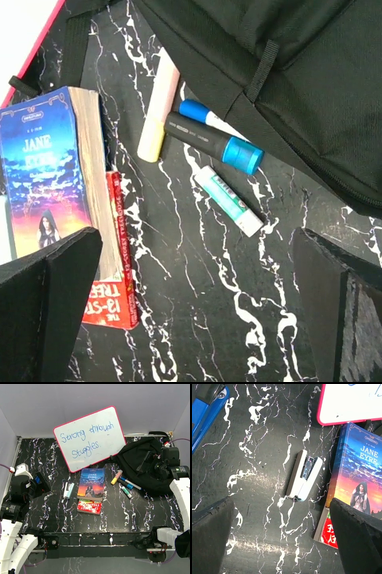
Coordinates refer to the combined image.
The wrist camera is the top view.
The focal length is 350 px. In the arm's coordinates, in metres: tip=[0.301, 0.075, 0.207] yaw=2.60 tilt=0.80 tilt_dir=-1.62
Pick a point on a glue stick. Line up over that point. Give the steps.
Glue stick: at (229, 200)
Spot straight below the gripper: (292, 177)
Error right in the image ~ -0.056 m
Error up in the image ~ -0.023 m
Image right, in the arm's axes = (cos(yaw), sin(yaw)) = (cos(2.60), sin(2.60)) = (-0.857, 0.516)
Image up, in the arm's axes = (-sin(yaw), cos(yaw)) = (-0.516, -0.857)
Move = error right * image right + error up * image up = -0.056 * (-0.857, 0.516) + (-0.023) * (-0.516, -0.857) = (0.060, -0.009) m
Goal = tip + move = (0.301, 0.075) + (0.060, -0.009) = (0.361, 0.066) m
Distance to move = sqrt(0.060**2 + (-0.009)**2) = 0.061 m
Lined up before moving (within 0.02 m)? 0.061 >= 0.02, so no
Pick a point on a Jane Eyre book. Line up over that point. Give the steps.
Jane Eyre book: at (43, 178)
Spot straight below the gripper: (292, 177)
Error right in the image ~ -0.277 m
Error up in the image ~ -0.011 m
Image right, in the arm's axes = (cos(yaw), sin(yaw)) = (cos(2.60), sin(2.60)) = (-0.857, 0.516)
Image up, in the arm's axes = (-sin(yaw), cos(yaw)) = (-0.516, -0.857)
Move = error right * image right + error up * image up = -0.277 * (-0.857, 0.516) + (-0.011) * (-0.516, -0.857) = (0.243, -0.134) m
Goal = tip + move = (0.301, 0.075) + (0.243, -0.134) = (0.544, -0.059) m
Distance to move = sqrt(0.243**2 + (-0.134)**2) = 0.277 m
Lined up before moving (within 0.02 m)? 0.277 >= 0.02, so no
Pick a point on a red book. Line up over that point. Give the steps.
Red book: at (109, 305)
Spot straight below the gripper: (292, 177)
Error right in the image ~ -0.219 m
Error up in the image ~ -0.174 m
Image right, in the arm's axes = (cos(yaw), sin(yaw)) = (cos(2.60), sin(2.60)) = (-0.857, 0.516)
Image up, in the arm's axes = (-sin(yaw), cos(yaw)) = (-0.516, -0.857)
Move = error right * image right + error up * image up = -0.219 * (-0.857, 0.516) + (-0.174) * (-0.516, -0.857) = (0.277, 0.036) m
Goal = tip + move = (0.301, 0.075) + (0.277, 0.036) = (0.578, 0.111) m
Distance to move = sqrt(0.277**2 + 0.036**2) = 0.279 m
Lined up before moving (within 0.02 m)? 0.279 >= 0.02, so no
